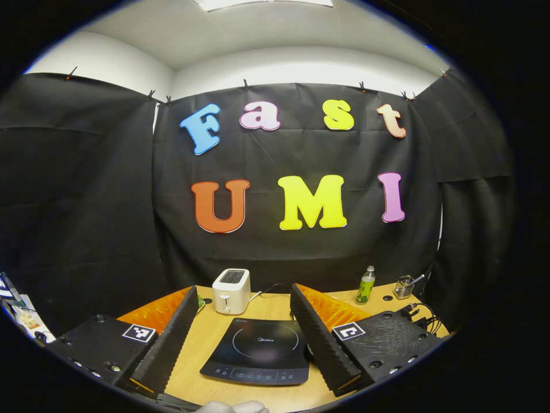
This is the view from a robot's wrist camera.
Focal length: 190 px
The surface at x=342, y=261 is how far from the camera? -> Around 85.4 cm.
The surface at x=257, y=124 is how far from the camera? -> Around 87.0 cm.
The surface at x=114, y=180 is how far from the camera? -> Around 62.0 cm.
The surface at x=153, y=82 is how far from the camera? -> Around 84.9 cm.
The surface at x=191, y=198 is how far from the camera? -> Around 89.0 cm.
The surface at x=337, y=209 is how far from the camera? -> Around 86.7 cm.
